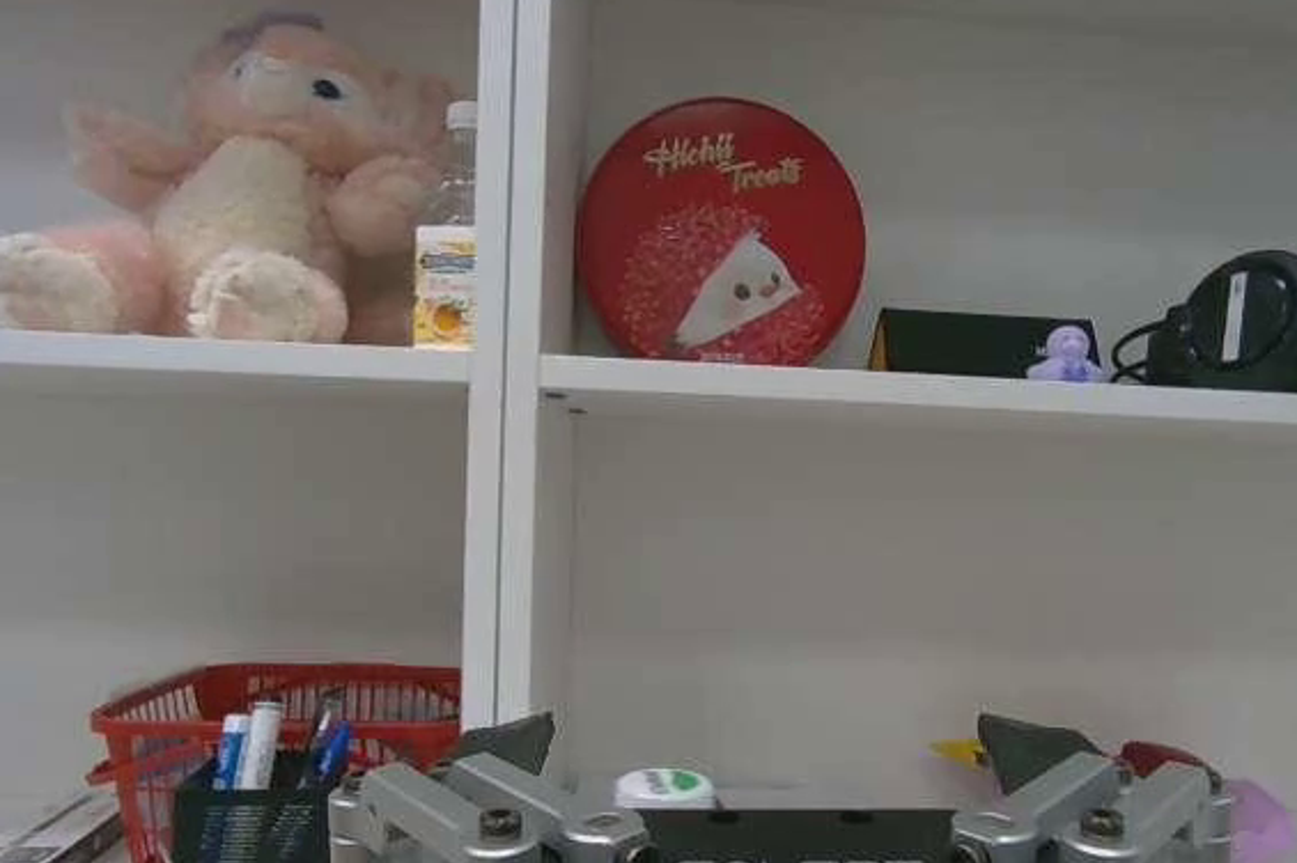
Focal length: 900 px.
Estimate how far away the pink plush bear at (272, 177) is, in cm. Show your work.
Real span: about 23.8 cm
Edge pixels: (77, 168), (433, 185)
Span in pixels = sqrt((433 - 77)^2 + (185 - 168)^2) = 356 px
Depth = focal length * real span / span in pixels = 900 * 23.8 / 356 = 60.2 cm
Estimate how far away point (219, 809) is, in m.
0.46
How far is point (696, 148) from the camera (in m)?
0.66
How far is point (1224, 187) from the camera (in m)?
0.76
